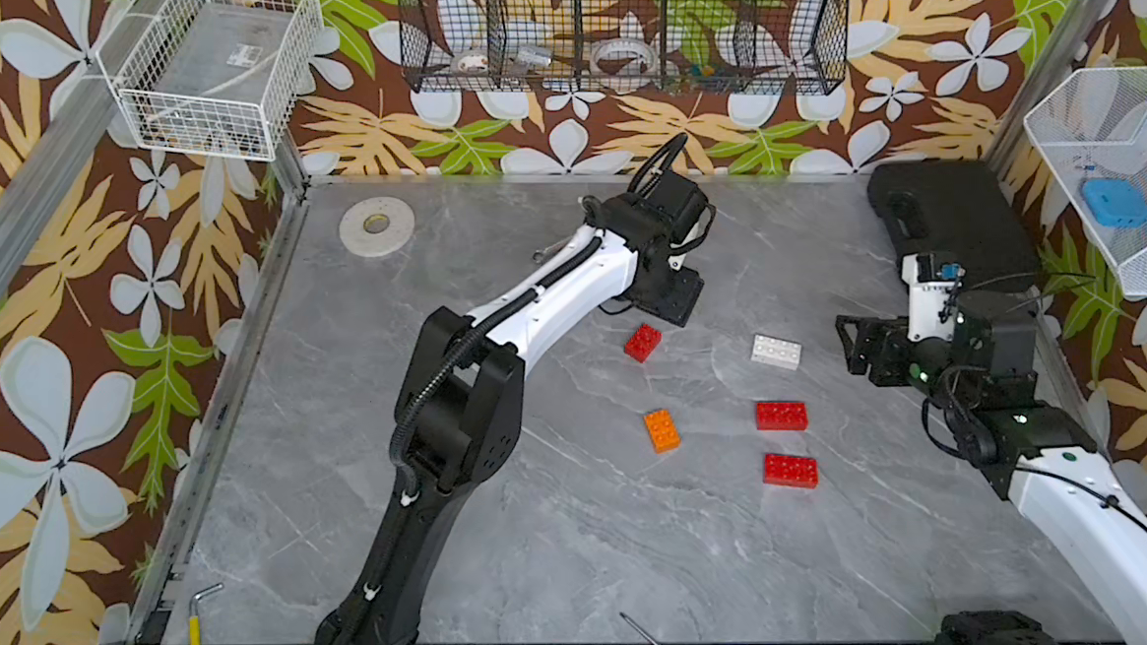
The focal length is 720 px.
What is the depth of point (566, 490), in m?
0.897
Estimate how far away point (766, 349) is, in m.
1.001
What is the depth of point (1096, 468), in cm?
55.2
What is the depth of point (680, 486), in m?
0.902
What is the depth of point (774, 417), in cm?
94.7
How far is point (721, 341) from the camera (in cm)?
103.4
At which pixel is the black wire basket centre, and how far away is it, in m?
(581, 10), 0.983 m
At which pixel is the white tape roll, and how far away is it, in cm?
(373, 225), 115.7 cm
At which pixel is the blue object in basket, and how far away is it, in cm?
(1116, 202), 83.6 cm
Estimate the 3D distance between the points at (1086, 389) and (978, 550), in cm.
33.4
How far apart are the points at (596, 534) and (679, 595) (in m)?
0.117
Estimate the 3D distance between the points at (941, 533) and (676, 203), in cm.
51.8
